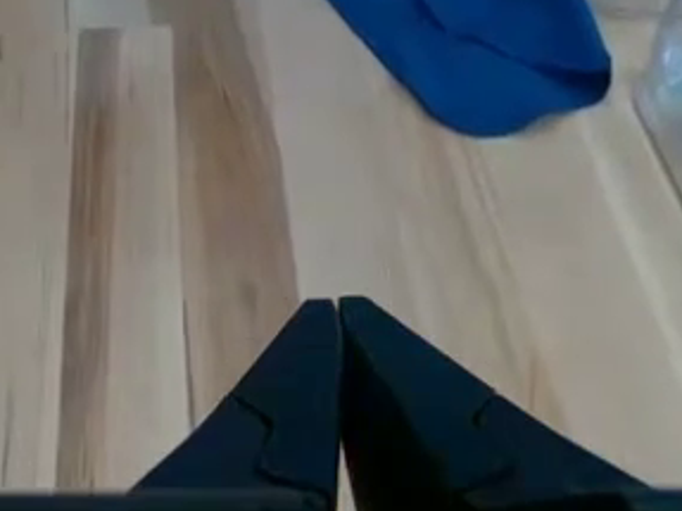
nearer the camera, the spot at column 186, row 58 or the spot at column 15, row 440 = the spot at column 15, row 440
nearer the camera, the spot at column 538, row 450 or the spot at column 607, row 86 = the spot at column 538, row 450
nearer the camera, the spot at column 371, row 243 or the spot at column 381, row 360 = the spot at column 381, row 360
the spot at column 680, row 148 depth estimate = 34 centimeters
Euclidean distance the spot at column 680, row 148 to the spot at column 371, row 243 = 14 centimeters
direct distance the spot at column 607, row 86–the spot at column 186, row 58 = 19 centimeters
